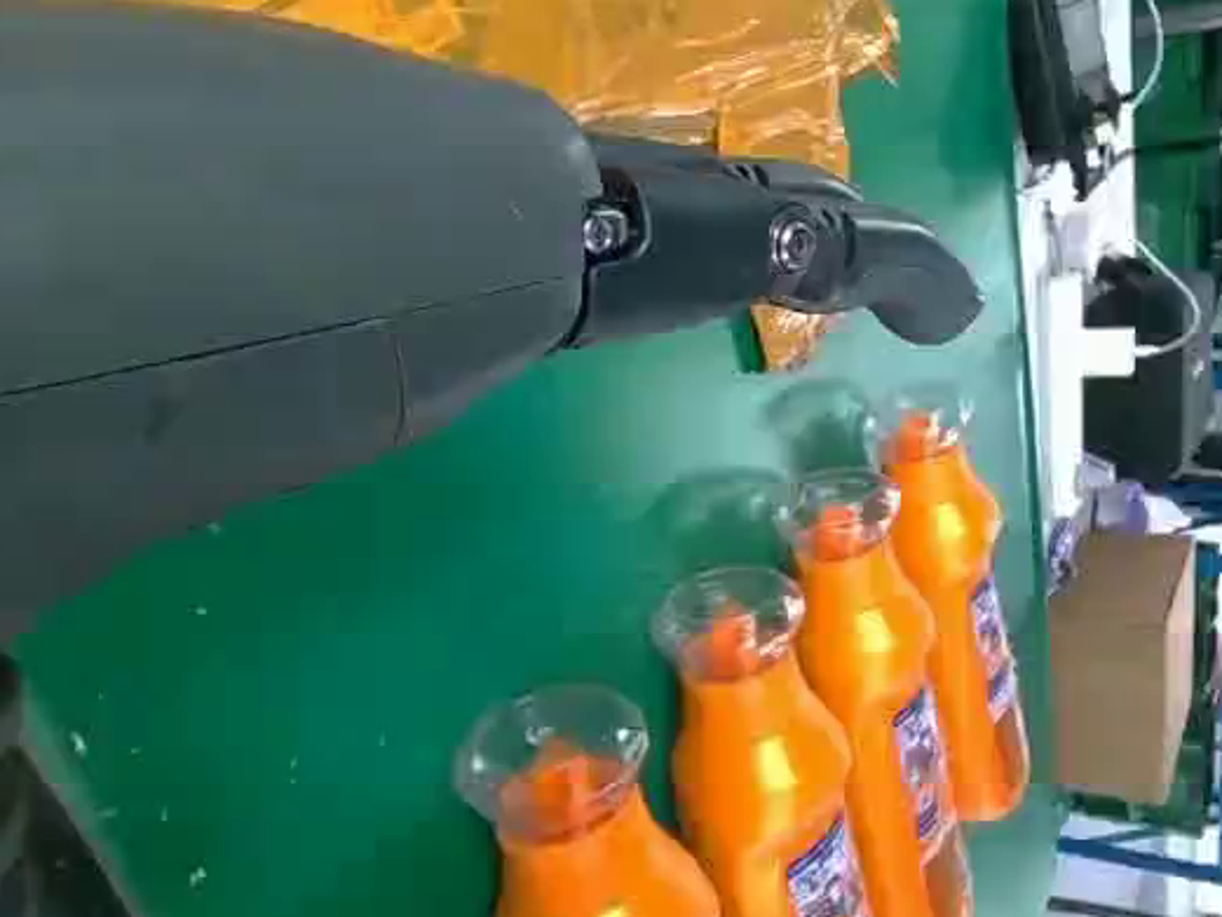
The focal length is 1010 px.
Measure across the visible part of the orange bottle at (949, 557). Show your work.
Actual span ≈ 25.2 cm
Opposite edges: (932, 395), (979, 819)
Apparent span = √((979 − 932)² + (819 − 395)²) = 427 px
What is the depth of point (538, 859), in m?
0.302
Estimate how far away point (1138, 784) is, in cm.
89.4
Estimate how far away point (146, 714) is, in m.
0.231
